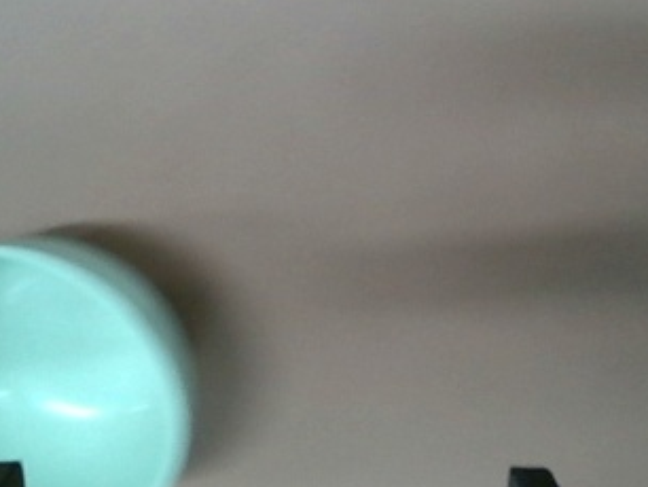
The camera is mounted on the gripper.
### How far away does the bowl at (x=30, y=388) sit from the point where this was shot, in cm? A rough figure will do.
37 centimeters.

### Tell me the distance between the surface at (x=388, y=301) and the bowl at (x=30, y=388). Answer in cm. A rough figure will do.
17 centimeters.

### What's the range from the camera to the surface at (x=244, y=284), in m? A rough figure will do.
0.36 meters.

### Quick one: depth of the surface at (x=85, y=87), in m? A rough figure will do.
0.33 meters.

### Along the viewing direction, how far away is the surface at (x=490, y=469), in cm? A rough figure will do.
37 centimeters.

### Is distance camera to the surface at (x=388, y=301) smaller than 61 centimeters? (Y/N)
Y.

